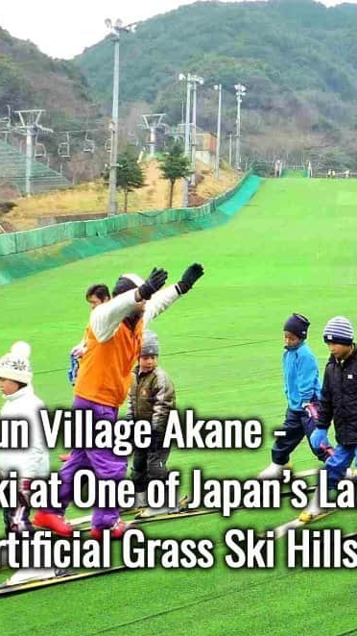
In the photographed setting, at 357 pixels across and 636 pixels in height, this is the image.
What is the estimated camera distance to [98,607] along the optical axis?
23.8ft

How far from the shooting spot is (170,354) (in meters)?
20.1

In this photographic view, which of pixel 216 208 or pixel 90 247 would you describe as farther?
pixel 216 208

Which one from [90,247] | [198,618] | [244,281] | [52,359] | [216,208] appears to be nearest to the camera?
[198,618]

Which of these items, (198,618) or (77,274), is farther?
(77,274)

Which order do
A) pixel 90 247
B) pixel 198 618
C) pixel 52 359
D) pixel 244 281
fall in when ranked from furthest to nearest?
pixel 90 247 > pixel 244 281 > pixel 52 359 > pixel 198 618

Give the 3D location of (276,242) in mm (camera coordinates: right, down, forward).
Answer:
(4143, -3173, 48365)

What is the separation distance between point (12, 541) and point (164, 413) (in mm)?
2043

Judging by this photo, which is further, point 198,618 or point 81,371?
point 81,371

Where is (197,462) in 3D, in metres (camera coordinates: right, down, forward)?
(0.19, 1.47, 11.63)

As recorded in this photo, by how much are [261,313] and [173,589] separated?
63.8 feet

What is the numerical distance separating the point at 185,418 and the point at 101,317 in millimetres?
3468

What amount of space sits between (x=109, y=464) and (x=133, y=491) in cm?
167

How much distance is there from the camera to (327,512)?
923cm

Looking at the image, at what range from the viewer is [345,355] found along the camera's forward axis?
8894mm

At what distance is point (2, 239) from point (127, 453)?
27238 millimetres

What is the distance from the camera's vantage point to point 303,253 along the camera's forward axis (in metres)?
44.0

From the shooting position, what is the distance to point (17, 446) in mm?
7920

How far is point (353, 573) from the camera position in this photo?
782 cm

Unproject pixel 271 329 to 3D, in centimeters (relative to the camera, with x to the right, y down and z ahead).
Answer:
(193, 23, 2389)

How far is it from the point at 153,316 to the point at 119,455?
105cm

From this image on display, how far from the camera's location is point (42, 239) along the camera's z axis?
38.3 meters

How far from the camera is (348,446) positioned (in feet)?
29.7
